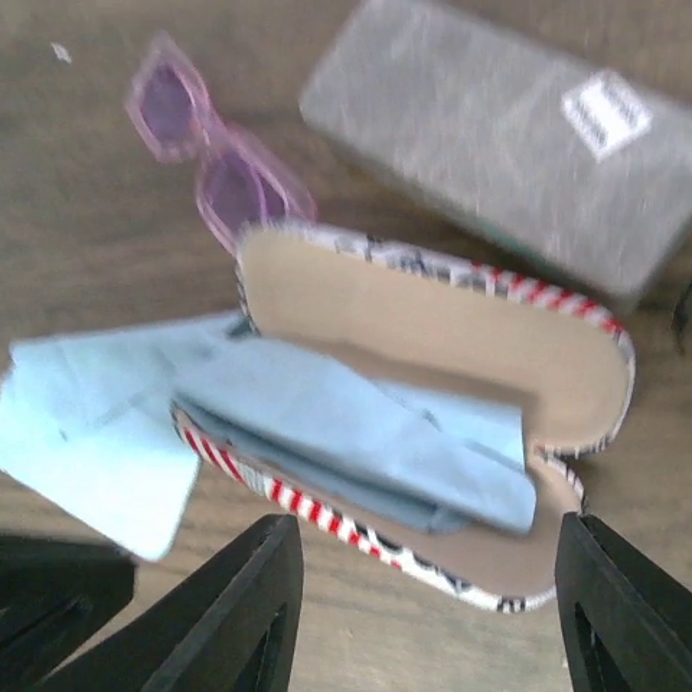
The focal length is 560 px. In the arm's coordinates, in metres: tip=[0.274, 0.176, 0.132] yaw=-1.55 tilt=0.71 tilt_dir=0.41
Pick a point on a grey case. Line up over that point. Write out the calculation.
Grey case: pixel (488, 123)
Where the gripper would land: (522, 507)
Error right in the picture ≈ -0.005 m
Error up in the picture ≈ 0.136 m
Picture right, in the arm's axes = (cos(yaw), sin(yaw)) = (cos(-1.55), sin(-1.55)) = (0.021, -1.000)
Picture up, in the arm's axes = (-sin(yaw), cos(yaw)) = (1.000, 0.021)
Move = error right × picture right + error up × picture up = -0.005 × (0.021, -1.000) + 0.136 × (1.000, 0.021) = (0.136, 0.008) m
Goal = tip + move = (0.274, 0.176) + (0.136, 0.008) = (0.410, 0.184) m
Length of the move = √(0.136² + 0.008²) = 0.136 m
Lined up before the move (within 0.02 m)? 0.136 ≥ 0.02, so no
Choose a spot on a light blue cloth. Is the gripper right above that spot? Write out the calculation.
Light blue cloth: pixel (414, 454)
Where the gripper would land: (522, 507)
Error right in the picture ≈ -0.039 m
Error up in the picture ≈ 0.018 m
Picture right, in the arm's axes = (cos(yaw), sin(yaw)) = (cos(-1.55), sin(-1.55)) = (0.021, -1.000)
Picture up, in the arm's axes = (-sin(yaw), cos(yaw)) = (1.000, 0.021)
Move = error right × picture right + error up × picture up = -0.039 × (0.021, -1.000) + 0.018 × (1.000, 0.021) = (0.017, 0.039) m
Goal = tip + move = (0.274, 0.176) + (0.017, 0.039) = (0.291, 0.215) m
Length of the move = √(0.017² + 0.039²) = 0.043 m
Lined up (within 0.02 m)? 0.043 ≥ 0.02, so no
